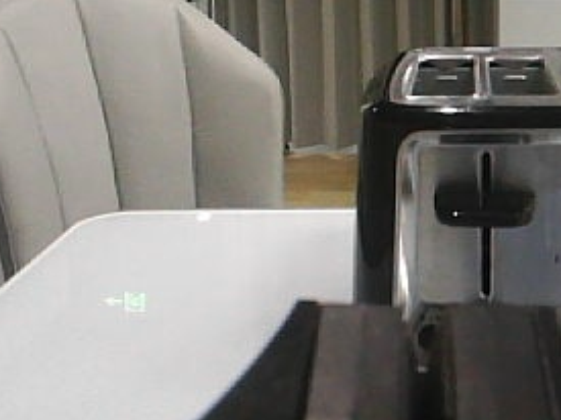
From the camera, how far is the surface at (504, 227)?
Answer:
52.7 centimetres
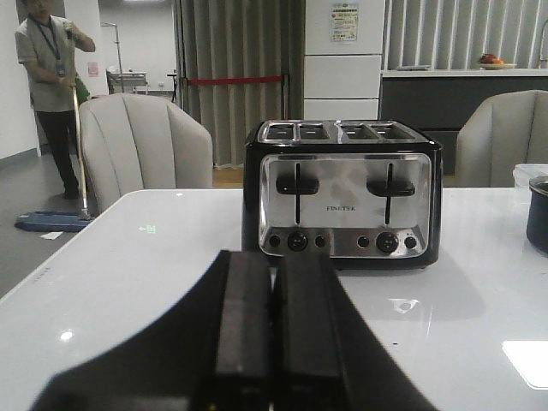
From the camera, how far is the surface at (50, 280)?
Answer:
55.5 centimetres
